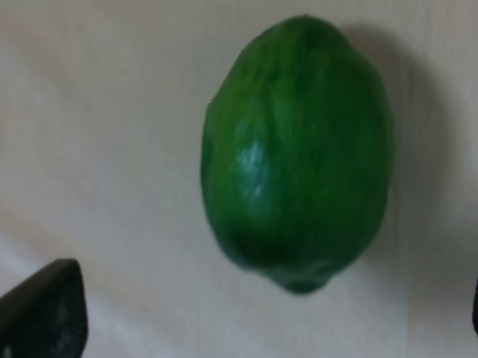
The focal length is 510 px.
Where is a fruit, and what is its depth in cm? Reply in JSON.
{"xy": [297, 153], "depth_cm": 13.7}
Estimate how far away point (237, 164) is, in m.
0.14
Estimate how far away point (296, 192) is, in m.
0.14
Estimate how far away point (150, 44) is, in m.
0.20
